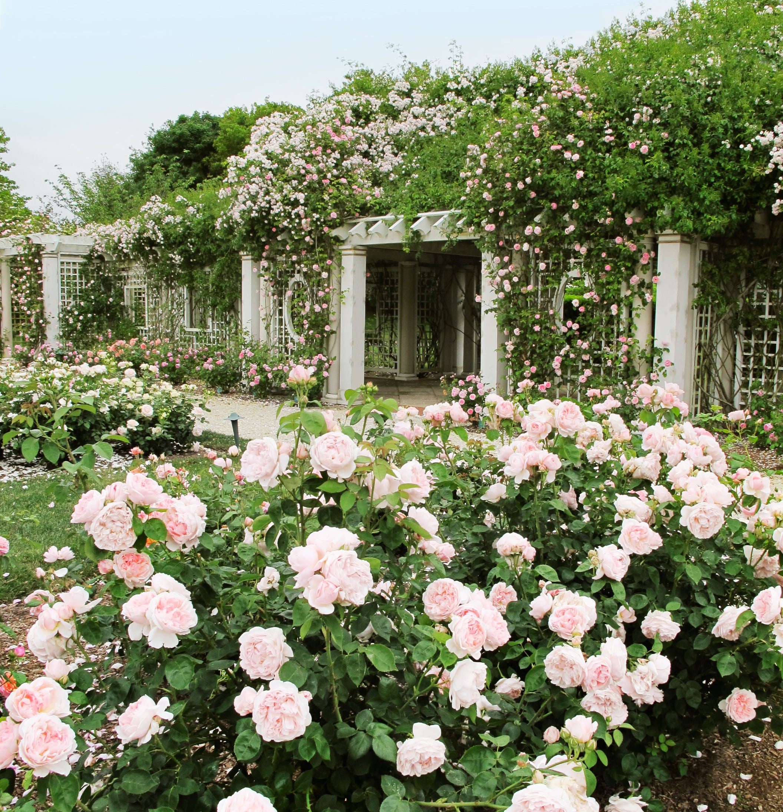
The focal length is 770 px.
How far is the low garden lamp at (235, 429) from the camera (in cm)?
387.3
